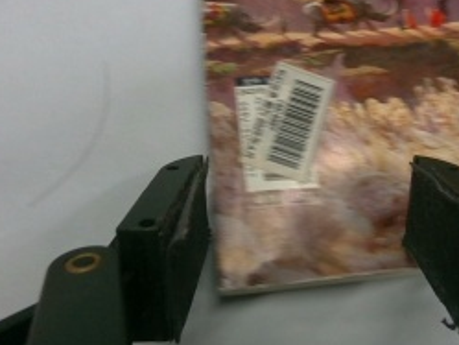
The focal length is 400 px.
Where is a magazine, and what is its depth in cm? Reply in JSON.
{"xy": [448, 48], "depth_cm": 14.3}
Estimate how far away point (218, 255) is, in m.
0.10
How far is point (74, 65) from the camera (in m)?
0.13
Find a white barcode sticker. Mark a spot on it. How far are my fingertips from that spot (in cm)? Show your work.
Where the fingertips would meet: at (310, 183), depth ~ 11.4 cm
White barcode sticker: at (294, 106), depth ~ 11.0 cm
Forward = object depth - fingertip depth = 11.0 - 11.4 = -0.4 cm
Right of the fingertips ~ -0.5 cm
Down from the fingertips ~ -2.1 cm
Straight-line distance = sqrt(forward**2 + right**2 + down**2) = sqrt((-0.4)**2 + (-0.5)**2 + (-2.1)**2) = 2.2 cm
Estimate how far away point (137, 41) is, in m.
0.14
